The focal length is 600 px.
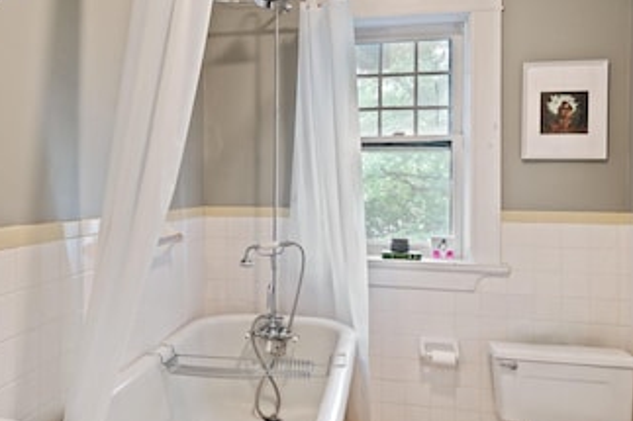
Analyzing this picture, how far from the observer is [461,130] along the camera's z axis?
125 inches

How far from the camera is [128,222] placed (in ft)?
5.05

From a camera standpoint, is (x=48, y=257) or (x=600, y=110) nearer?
(x=48, y=257)

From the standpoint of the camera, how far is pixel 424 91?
10.6 ft

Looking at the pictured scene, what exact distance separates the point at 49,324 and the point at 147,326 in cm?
75

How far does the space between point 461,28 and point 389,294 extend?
1.37 m

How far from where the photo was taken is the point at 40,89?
5.21 feet

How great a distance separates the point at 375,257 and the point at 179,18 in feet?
6.31

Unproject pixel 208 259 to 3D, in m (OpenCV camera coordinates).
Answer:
(-0.58, 0.26, 3.19)

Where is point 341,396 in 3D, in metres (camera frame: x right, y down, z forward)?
(0.07, 0.62, 2.12)

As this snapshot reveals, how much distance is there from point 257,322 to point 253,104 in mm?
1110

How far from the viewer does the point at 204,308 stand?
318 centimetres

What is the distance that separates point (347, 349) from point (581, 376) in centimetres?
99

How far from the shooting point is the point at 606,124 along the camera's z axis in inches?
118

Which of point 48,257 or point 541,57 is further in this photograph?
point 541,57

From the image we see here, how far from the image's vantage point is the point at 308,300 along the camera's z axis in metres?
3.01

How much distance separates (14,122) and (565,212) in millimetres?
2470

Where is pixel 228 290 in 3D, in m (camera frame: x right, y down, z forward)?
(-0.48, 0.42, 3.19)

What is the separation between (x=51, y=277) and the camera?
5.36ft

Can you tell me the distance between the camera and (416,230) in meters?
3.26

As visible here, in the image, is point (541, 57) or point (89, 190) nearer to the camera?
point (89, 190)
